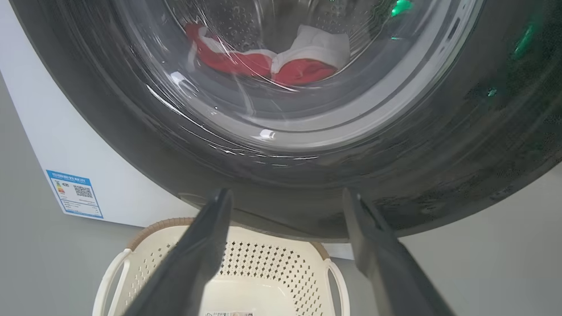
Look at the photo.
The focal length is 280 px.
Input: The surface at (249, 284) vs the surface at (81, 153): how much deeper into the scene is the first in cm?
Output: About 10.3 centimeters further away.
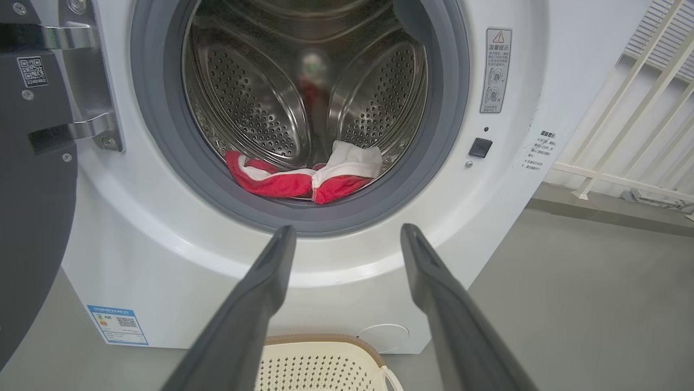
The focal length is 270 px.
Input: The surface at (102, 341) vs the surface at (569, 126): how much deeper into the scene is the first in cm?
Output: About 18.0 centimeters further away.
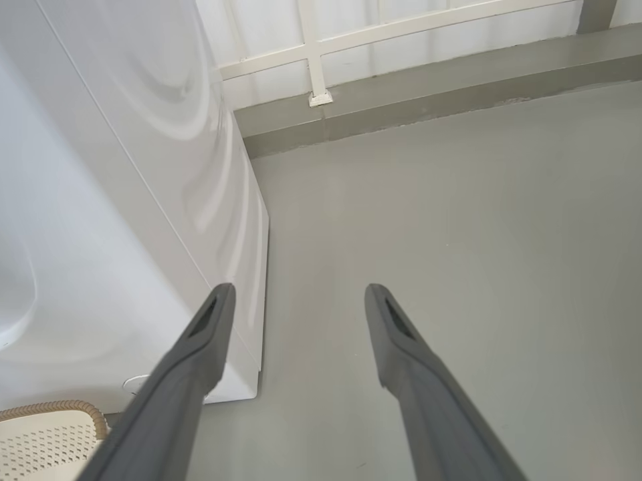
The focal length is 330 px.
Input: The surface at (251, 400) vs the surface at (388, 439): how much deeper into the scene is the first in cm?
Output: About 6.2 centimeters further away.
